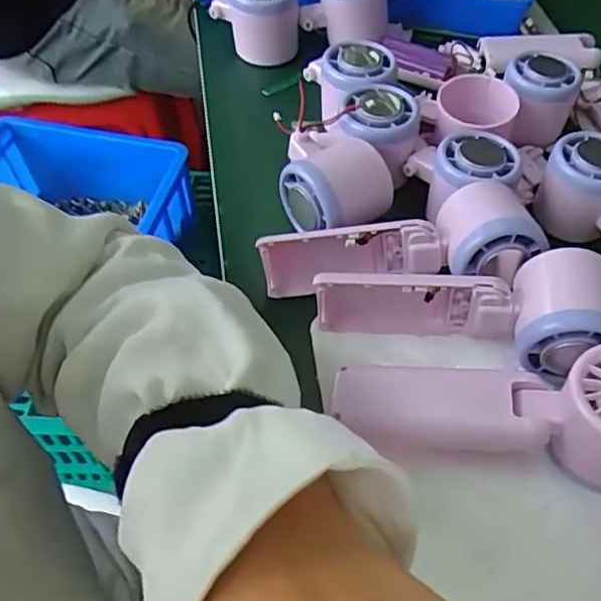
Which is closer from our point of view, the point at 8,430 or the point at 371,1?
the point at 8,430

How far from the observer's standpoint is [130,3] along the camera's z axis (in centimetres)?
86.8

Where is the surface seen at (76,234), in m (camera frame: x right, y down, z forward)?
(-0.106, -0.031, 0.299)

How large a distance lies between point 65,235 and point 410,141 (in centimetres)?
21.6

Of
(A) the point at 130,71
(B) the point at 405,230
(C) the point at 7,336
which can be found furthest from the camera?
(A) the point at 130,71

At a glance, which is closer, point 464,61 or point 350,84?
point 350,84

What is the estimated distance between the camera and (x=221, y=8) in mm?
514

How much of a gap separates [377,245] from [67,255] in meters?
0.165

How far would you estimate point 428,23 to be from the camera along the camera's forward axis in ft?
1.802

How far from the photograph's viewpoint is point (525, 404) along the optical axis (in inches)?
11.06

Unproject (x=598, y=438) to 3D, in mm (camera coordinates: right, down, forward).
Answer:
(133, 61, 248)

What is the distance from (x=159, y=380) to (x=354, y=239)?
0.528 feet

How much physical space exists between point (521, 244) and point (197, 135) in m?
0.783

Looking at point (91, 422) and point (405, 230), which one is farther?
point (405, 230)

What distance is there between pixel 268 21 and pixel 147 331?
345 mm

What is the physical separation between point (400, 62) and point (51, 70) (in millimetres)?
608

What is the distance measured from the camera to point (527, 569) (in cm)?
27.3

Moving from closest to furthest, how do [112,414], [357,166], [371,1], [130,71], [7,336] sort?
[112,414] < [7,336] < [357,166] < [371,1] < [130,71]

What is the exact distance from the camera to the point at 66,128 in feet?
2.686

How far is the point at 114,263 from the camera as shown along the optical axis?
0.953 ft

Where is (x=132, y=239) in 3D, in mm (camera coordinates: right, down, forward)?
(-82, -30, 310)

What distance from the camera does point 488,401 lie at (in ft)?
0.908

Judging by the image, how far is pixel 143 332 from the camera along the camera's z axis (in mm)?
242
